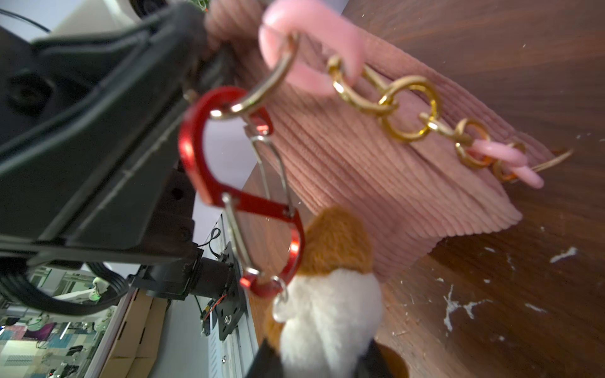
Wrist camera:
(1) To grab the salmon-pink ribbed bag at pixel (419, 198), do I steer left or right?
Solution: right
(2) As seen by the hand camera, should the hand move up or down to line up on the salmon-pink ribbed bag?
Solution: up
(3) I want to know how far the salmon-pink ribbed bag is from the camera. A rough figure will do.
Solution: around 4 in
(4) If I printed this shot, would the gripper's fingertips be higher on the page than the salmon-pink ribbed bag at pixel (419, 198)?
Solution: no
